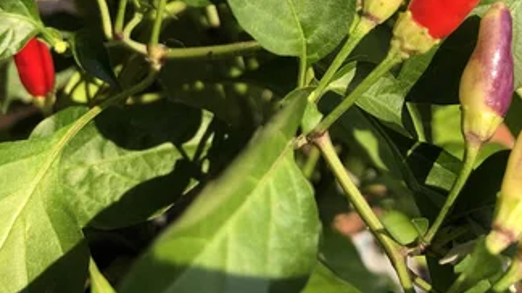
1. need distance the pepper stem at (456, 189) to the plant stem at (366, 214)
0.7 inches
2. how long is the pepper stem at (456, 189)
0.8 inches
